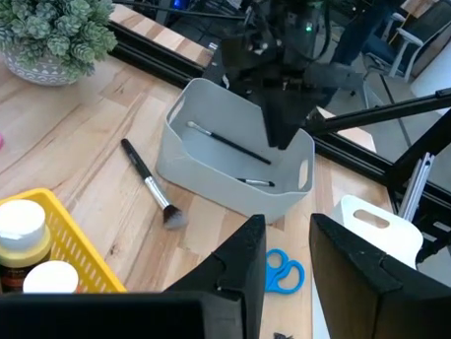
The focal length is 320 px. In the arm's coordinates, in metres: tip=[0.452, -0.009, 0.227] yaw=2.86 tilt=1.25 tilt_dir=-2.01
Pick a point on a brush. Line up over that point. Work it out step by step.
Brush: at (174, 220)
Where the gripper would land: below the picture
Error right in the picture ≈ -0.019 m
Error up in the picture ≈ 0.173 m
Picture right, in the arm's axes = (cos(yaw), sin(yaw)) = (cos(2.86), sin(2.86)) = (-0.961, 0.278)
Picture up, in the arm's axes = (-sin(yaw), cos(yaw)) = (-0.278, -0.961)
Move = error right × picture right + error up × picture up = -0.019 × (-0.961, 0.278) + 0.173 × (-0.278, -0.961) = (-0.030, -0.172) m
Target = tip + move = (0.452, -0.009) + (-0.030, -0.172) = (0.422, -0.181) m
Distance to move = √((-0.030)² + (-0.172)²) = 0.175 m
Lined up to begin with (within 0.02 m)? 0.175 ≥ 0.02, so no
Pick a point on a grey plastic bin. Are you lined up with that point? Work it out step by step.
Grey plastic bin: at (200, 165)
Where the gripper would land: below the picture
Error right in the picture ≈ -0.013 m
Error up in the picture ≈ 0.216 m
Picture right, in the arm's axes = (cos(yaw), sin(yaw)) = (cos(2.86), sin(2.86)) = (-0.961, 0.278)
Picture up, in the arm's axes = (-sin(yaw), cos(yaw)) = (-0.278, -0.961)
Move = error right × picture right + error up × picture up = -0.013 × (-0.961, 0.278) + 0.216 × (-0.278, -0.961) = (-0.048, -0.211) m
Target = tip + move = (0.452, -0.009) + (-0.048, -0.211) = (0.404, -0.220) m
Distance to move = √((-0.048)² + (-0.211)²) = 0.216 m
Lined up (within 0.02 m)? 0.216 ≥ 0.02, so no
